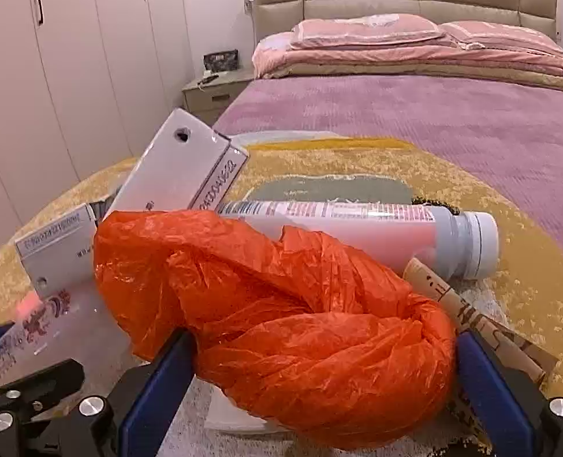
Where in the image do you see the crumpled orange plastic bag, and how far from the camera (in m)? (307, 328), 0.10 m
What distance separates the surface at (103, 156) from the camera in m? No need to be exact. 1.42
Checking: how far is the surface at (562, 385) from my camera right now in m? No need to be exact. 0.12
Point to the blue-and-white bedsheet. blue-and-white bedsheet not visible
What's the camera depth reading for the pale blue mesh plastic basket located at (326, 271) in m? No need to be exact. can't see any pale blue mesh plastic basket
Is a bed visible? yes
The grey cap — depth in m? No need to be exact. 0.17
